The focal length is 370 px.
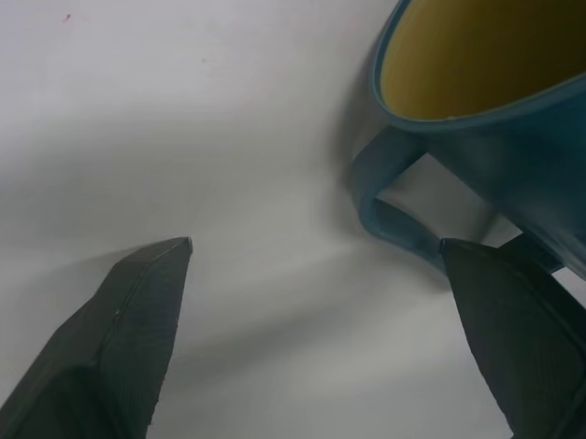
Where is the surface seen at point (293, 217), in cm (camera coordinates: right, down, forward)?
(0.0, -0.1, 11.8)

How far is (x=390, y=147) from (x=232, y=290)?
6.6cm

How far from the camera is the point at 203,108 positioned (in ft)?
0.315

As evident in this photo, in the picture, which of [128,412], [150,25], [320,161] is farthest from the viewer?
[320,161]

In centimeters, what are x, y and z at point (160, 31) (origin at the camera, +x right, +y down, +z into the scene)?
(-3.2, -4.5, 8.7)

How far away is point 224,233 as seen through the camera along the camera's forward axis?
111 millimetres

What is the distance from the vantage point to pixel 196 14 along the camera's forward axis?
0.289 ft

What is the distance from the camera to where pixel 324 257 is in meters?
0.127

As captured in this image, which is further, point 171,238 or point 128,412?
point 171,238

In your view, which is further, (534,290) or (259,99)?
(259,99)

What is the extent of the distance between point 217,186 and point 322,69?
44mm

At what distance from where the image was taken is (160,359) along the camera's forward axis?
0.251 ft

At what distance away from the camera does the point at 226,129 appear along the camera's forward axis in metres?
0.100

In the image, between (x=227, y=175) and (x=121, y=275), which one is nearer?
(x=121, y=275)

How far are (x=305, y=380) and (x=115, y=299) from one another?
3.76 inches

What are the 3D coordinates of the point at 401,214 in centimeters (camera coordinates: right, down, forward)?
(3.5, -0.2, 12.0)

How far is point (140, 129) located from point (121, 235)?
1.16 inches

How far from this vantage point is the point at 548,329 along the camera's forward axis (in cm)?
6.3

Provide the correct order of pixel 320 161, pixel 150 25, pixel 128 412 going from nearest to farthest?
pixel 128 412
pixel 150 25
pixel 320 161

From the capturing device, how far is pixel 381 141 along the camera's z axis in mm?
94

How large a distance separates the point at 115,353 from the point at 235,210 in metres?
0.057

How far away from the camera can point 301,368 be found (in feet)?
0.452

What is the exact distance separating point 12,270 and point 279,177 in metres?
0.077
